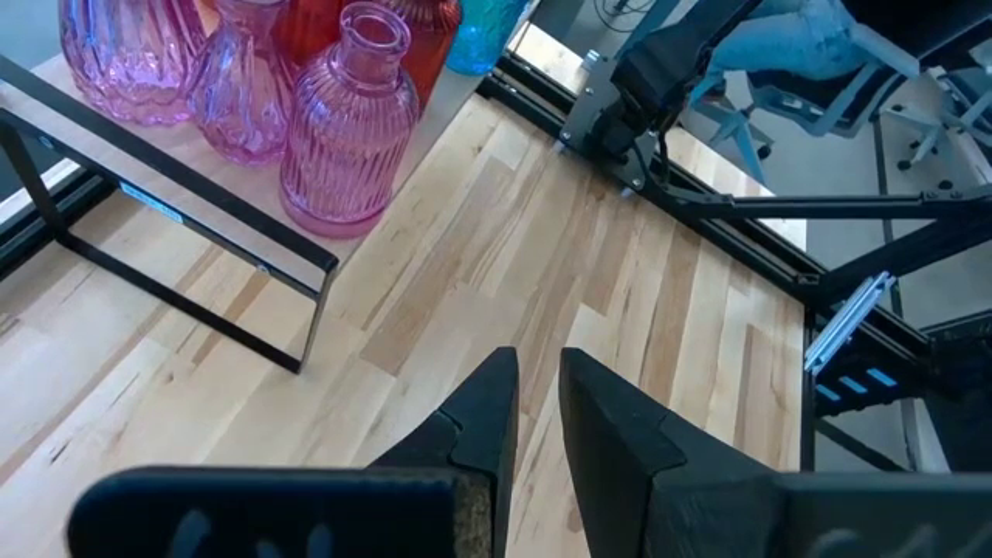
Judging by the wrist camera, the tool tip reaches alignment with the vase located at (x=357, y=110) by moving up.
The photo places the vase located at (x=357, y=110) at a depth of twenty-three centimetres.
